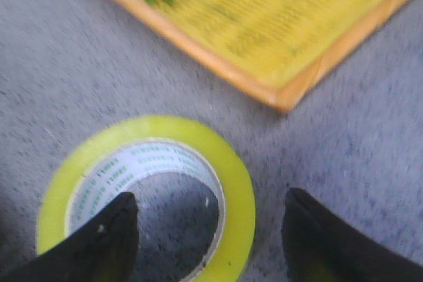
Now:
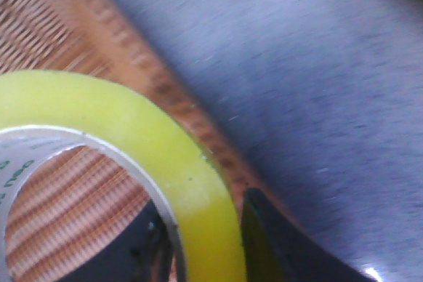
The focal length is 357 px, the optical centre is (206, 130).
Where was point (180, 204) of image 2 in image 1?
moved
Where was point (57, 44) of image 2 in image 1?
out of view
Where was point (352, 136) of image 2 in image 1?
hidden
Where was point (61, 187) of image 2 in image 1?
out of view
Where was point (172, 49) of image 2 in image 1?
out of view
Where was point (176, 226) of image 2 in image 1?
moved
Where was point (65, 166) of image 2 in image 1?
out of view
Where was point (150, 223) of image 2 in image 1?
on the gripper
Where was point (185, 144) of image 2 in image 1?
moved
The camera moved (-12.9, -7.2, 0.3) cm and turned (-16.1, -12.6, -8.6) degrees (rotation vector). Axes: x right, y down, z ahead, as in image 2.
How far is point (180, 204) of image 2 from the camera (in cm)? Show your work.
In image 1: it moved, so can't triangulate
Depth by eye ≈ 9.0 cm
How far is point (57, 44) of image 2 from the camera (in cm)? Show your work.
In image 1: out of view, so can't triangulate
Depth by eye ≈ 31.8 cm
